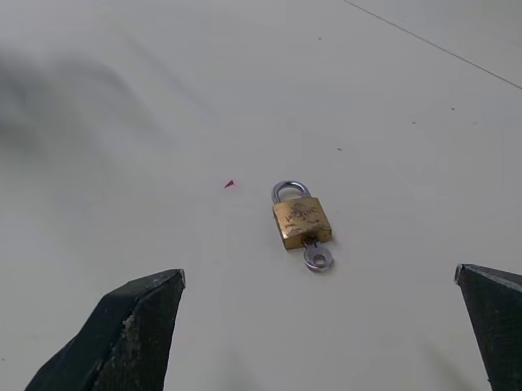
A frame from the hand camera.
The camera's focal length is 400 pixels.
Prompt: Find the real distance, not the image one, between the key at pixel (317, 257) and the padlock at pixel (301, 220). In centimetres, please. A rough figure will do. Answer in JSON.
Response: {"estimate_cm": 2}

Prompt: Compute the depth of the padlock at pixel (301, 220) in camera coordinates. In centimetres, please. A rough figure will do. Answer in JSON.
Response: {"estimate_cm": 19}

